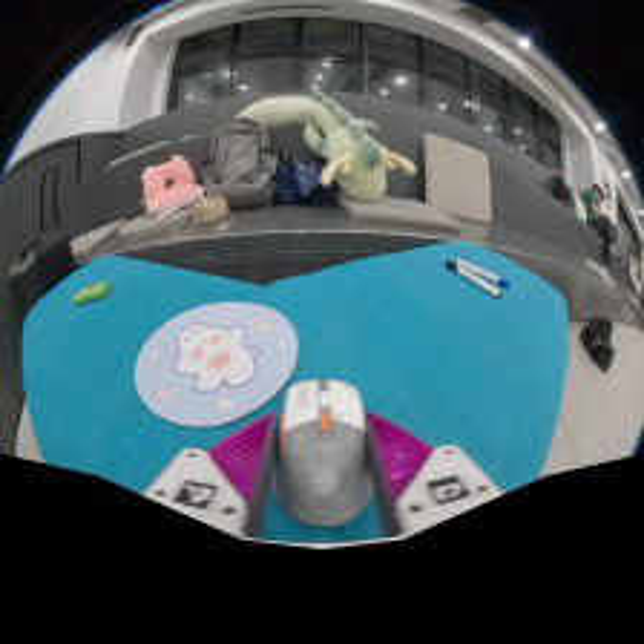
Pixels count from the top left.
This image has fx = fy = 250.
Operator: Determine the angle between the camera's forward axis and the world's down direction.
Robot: approx. 54 degrees
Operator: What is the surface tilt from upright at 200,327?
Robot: approx. 90 degrees
